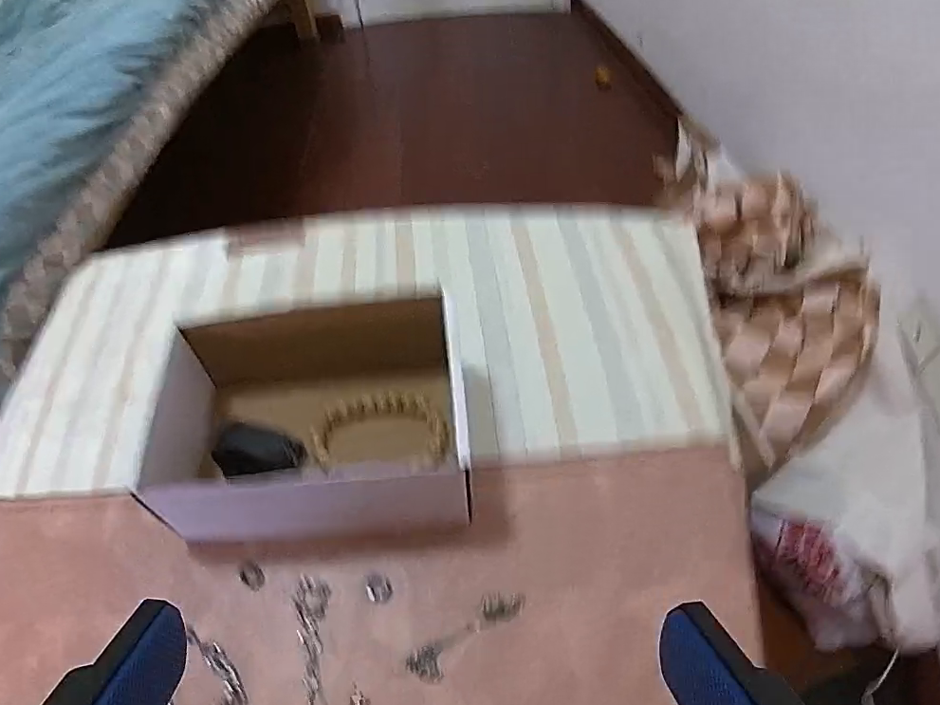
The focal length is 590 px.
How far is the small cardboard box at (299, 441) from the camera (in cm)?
35.5
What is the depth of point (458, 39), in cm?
174.1
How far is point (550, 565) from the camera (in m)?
0.312
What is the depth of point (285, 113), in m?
1.532
